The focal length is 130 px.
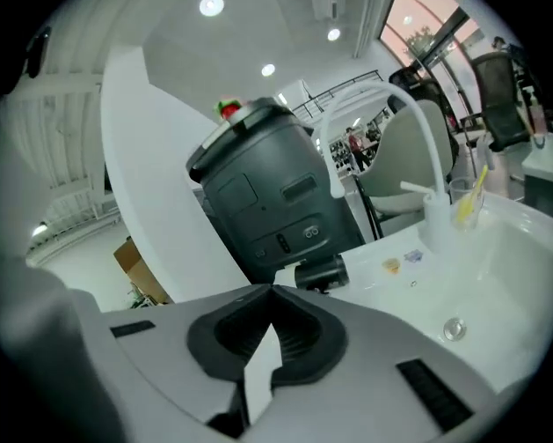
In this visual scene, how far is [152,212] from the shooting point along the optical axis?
0.326 meters

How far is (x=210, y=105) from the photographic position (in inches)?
105.36

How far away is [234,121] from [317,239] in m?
0.510

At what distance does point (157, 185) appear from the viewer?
36.3 centimetres

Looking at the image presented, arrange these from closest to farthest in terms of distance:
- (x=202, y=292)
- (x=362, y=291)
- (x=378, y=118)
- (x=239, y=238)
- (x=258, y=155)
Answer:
(x=362, y=291)
(x=202, y=292)
(x=258, y=155)
(x=239, y=238)
(x=378, y=118)

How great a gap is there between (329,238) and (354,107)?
242.09 inches

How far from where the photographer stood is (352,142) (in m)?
3.836

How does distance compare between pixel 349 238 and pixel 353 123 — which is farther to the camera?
pixel 353 123

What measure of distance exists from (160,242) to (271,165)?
440mm

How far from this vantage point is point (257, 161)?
0.450m

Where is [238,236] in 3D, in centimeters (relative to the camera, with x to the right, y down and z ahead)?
(-16.7, 6.7, 57.4)

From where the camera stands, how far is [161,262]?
12.02 inches

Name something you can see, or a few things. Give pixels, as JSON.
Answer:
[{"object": "cup", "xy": [465, 206]}]

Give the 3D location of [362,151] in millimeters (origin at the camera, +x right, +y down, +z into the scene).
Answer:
(2868, -2298, 3668)

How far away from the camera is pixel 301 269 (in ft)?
1.020

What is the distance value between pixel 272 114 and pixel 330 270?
0.518m

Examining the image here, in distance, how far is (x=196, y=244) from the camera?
429 millimetres

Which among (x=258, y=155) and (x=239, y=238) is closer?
(x=258, y=155)
